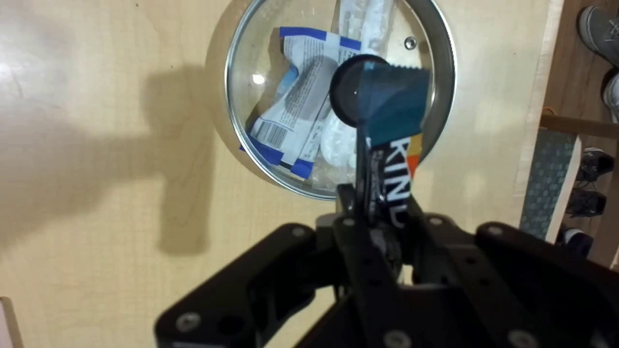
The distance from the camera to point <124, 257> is thirty-four centimetres.
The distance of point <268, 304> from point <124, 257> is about thirty centimetres.
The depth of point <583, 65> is one hundred twenty-nine centimetres.
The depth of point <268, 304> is ten centimetres.
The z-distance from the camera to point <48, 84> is twenty-nine centimetres.
